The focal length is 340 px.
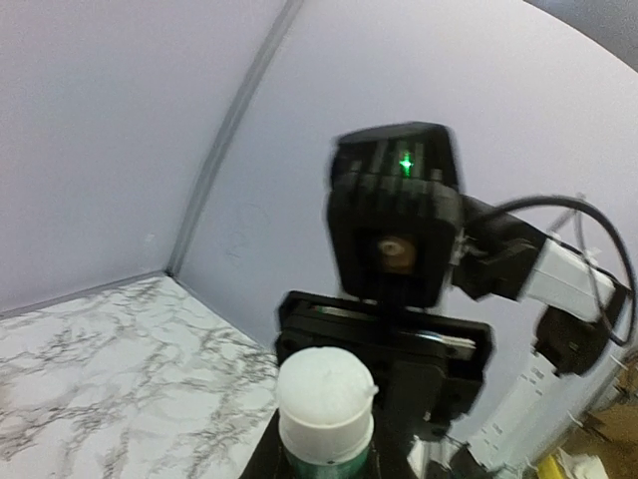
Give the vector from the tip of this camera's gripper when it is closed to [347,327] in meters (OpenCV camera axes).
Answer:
(0.009, -0.017, 0.053)

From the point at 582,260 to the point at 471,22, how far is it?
1.852ft

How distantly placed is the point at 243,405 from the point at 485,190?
0.583 meters

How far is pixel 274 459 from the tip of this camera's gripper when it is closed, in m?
0.031

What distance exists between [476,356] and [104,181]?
1.988 feet

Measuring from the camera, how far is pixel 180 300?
0.692m

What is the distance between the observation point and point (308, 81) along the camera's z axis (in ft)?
2.190

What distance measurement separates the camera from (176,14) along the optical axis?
43.5 cm

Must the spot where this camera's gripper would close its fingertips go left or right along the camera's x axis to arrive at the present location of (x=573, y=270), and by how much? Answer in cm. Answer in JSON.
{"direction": "right", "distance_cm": 22.3}

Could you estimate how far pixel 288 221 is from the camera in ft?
2.343

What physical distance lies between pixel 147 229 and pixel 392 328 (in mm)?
670

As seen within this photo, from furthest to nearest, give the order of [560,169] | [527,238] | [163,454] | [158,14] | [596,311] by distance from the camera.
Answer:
[560,169] > [158,14] > [163,454] > [596,311] > [527,238]

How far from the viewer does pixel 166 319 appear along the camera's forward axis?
1.992 ft

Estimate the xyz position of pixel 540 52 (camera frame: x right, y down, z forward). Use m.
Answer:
(0.440, -0.395, 0.512)

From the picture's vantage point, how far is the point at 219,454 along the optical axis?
39.4cm

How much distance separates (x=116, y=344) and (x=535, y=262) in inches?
23.23

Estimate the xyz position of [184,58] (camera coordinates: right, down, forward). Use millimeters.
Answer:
(-256, -342, 512)

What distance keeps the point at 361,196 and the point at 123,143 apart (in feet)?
1.875

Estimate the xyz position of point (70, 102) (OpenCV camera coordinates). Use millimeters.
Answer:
(-370, -208, 360)

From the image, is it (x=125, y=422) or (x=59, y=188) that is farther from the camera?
(x=59, y=188)

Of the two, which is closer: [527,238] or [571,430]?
[527,238]

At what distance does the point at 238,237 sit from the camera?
0.755 m

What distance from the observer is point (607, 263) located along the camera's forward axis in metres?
0.517

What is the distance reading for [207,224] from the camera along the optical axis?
778 mm

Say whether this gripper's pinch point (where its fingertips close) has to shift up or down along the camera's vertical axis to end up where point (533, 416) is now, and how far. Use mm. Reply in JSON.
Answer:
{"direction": "down", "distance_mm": 170}

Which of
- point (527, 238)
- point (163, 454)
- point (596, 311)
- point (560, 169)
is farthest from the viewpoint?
point (560, 169)
